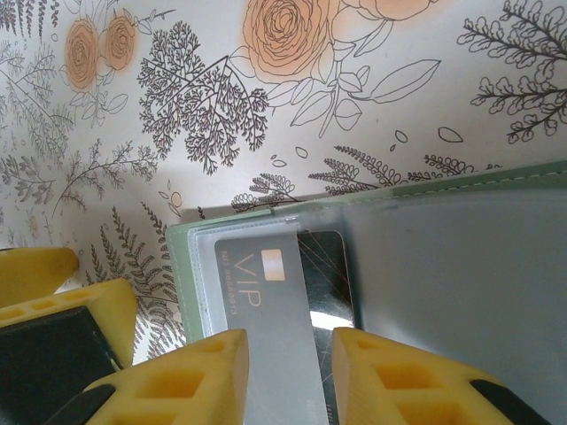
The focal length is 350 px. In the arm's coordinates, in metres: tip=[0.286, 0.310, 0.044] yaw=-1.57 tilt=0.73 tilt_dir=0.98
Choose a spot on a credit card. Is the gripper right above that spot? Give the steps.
Credit card: at (267, 293)
Where the gripper would land: (332, 318)
Offset right in the picture ≈ -0.026 m
Offset up in the picture ≈ 0.004 m
Picture right, in the arm's axes = (cos(yaw), sin(yaw)) = (cos(-1.57), sin(-1.57)) = (0.001, -1.000)
Picture up, in the arm's axes = (-sin(yaw), cos(yaw)) = (1.000, 0.001)
Move = offset right × picture right + offset up × picture up = -0.026 × (0.001, -1.000) + 0.004 × (1.000, 0.001) = (0.004, 0.026) m
Goal = tip + move = (0.286, 0.310) + (0.004, 0.026) = (0.290, 0.336) m
Length of the move = √(0.004² + 0.026²) = 0.026 m
Lined up (within 0.02 m)? 0.026 ≥ 0.02, so no
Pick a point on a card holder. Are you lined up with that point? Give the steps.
Card holder: at (184, 275)
Where the gripper would land: (332, 318)
Offset right in the picture ≈ -0.073 m
Offset up in the picture ≈ 0.005 m
Picture right, in the arm's axes = (cos(yaw), sin(yaw)) = (cos(-1.57), sin(-1.57)) = (0.001, -1.000)
Picture up, in the arm's axes = (-sin(yaw), cos(yaw)) = (1.000, 0.001)
Move = offset right × picture right + offset up × picture up = -0.073 × (0.001, -1.000) + 0.005 × (1.000, 0.001) = (0.005, 0.073) m
Goal = tip + move = (0.286, 0.310) + (0.005, 0.073) = (0.291, 0.383) m
Length of the move = √(0.005² + 0.073²) = 0.073 m
Lined up (within 0.02 m)? 0.073 ≥ 0.02, so no
